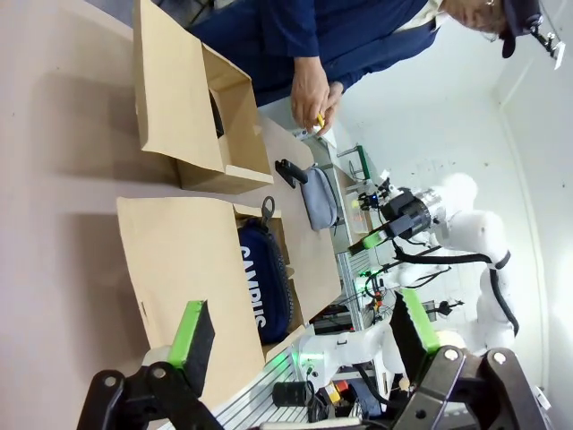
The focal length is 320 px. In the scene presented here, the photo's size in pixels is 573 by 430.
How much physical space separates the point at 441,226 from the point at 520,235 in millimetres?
3129

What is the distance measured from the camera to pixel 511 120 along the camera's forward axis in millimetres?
2909

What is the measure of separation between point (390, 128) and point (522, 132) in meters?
1.539

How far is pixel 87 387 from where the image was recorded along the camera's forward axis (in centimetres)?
26.6

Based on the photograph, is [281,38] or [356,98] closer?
[281,38]

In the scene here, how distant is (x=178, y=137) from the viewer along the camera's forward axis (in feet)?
1.191

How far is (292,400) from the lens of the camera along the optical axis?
0.831m

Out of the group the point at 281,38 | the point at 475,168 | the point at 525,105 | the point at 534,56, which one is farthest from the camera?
the point at 475,168

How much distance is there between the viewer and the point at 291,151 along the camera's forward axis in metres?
1.050

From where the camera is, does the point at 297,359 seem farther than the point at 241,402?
Yes

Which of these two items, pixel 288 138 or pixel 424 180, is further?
pixel 424 180

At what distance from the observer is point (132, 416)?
0.273 feet

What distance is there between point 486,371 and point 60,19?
1.767ft

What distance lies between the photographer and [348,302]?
208.7 cm

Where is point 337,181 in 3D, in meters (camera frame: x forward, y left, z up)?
(2.130, -0.343, 0.255)

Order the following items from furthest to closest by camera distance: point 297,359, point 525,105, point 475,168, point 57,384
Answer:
point 475,168 > point 525,105 > point 297,359 > point 57,384

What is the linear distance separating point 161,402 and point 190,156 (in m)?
0.339

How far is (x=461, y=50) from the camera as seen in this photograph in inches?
94.98

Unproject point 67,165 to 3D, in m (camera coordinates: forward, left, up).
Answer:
(0.311, 0.252, 0.063)

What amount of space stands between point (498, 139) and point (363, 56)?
3.222 metres

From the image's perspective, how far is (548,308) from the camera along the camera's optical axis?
8.867 feet

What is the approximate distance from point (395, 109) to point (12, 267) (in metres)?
3.622

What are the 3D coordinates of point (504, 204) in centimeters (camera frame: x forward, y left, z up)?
(300.9, -239.7, 16.5)
